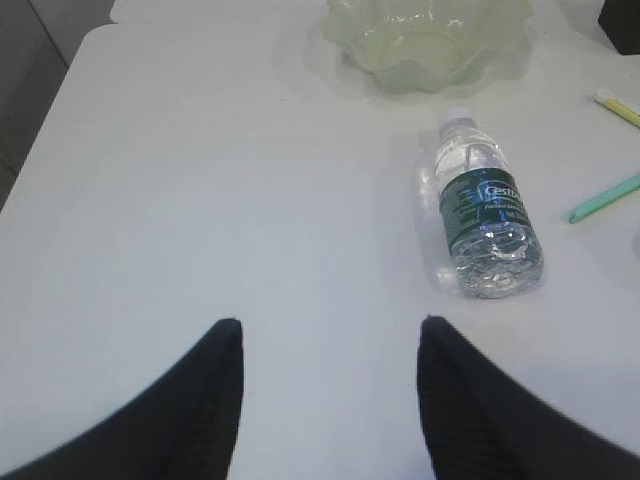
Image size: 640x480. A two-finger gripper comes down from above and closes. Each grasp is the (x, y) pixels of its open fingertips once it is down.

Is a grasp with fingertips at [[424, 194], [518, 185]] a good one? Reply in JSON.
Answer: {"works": true}

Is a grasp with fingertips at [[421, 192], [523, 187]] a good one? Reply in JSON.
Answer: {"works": true}

